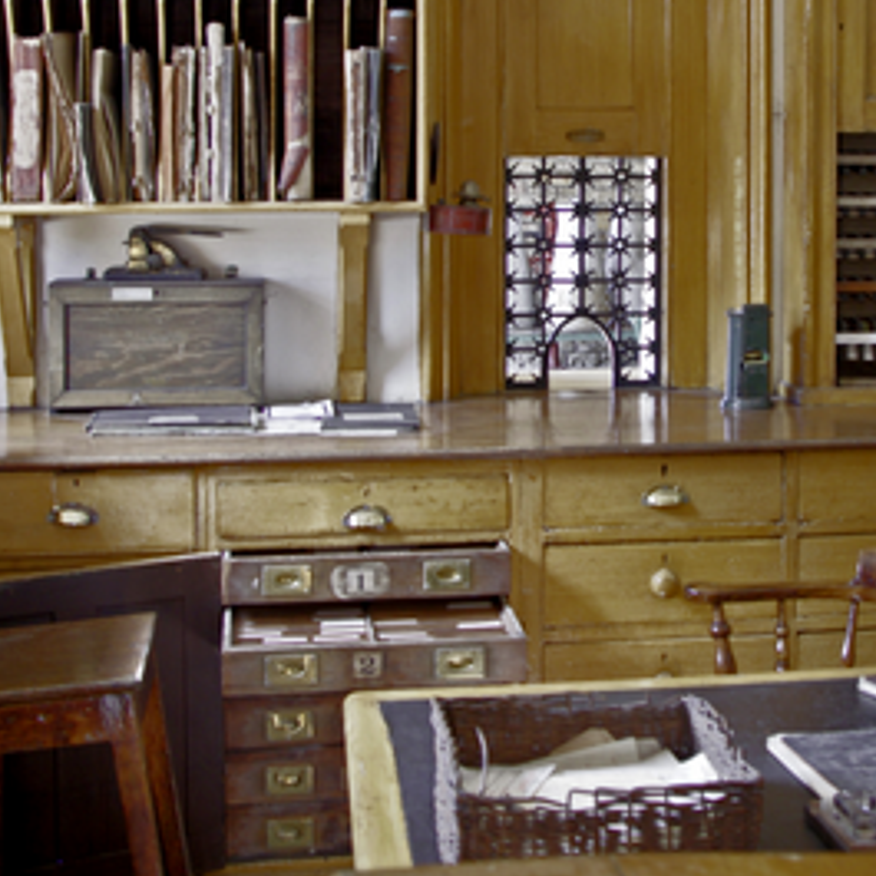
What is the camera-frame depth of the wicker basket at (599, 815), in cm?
161.5
